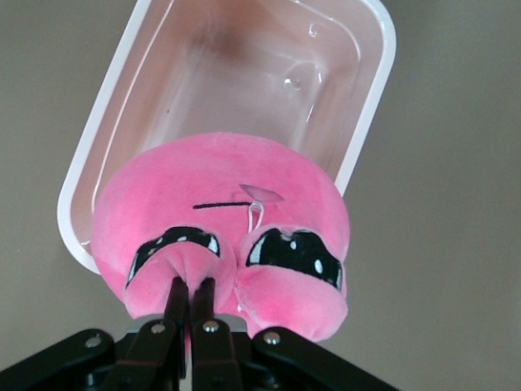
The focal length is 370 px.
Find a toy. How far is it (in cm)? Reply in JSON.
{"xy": [233, 209], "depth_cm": 25.3}
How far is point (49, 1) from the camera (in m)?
0.476
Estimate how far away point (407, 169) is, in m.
0.464
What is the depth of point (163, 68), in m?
0.445
